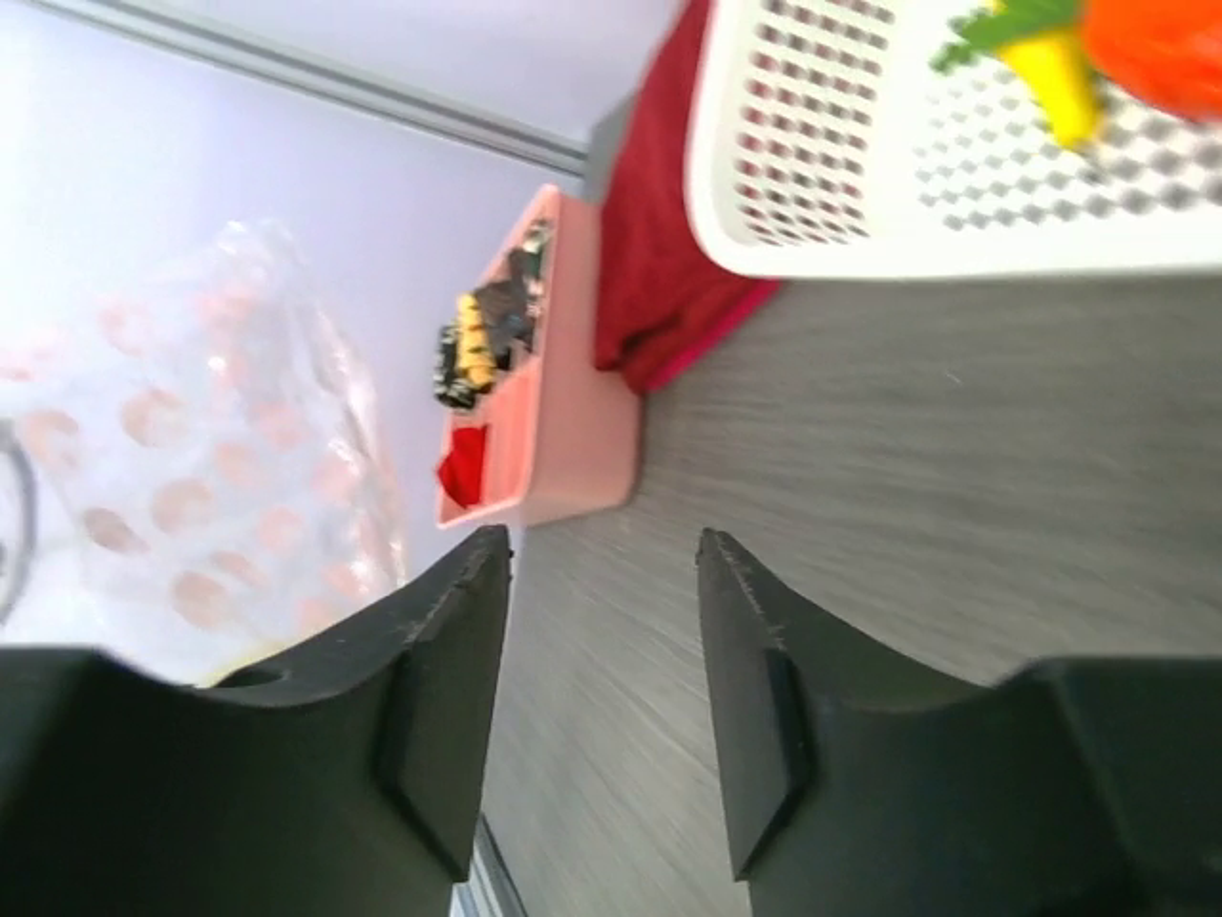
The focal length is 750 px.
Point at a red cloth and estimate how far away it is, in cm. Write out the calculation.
Location: (461, 472)
Edge pixels: (457, 503), (464, 428)
Span in pixels = √((464 - 457)² + (503 - 428)²) = 75 px
Real span ≈ 7.1 cm
Depth = focal length × real span / span in pixels = 750 × 7.1 / 75 = 71.0 cm
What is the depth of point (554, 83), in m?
0.67
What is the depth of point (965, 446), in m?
0.27
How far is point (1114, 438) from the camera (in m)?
0.22
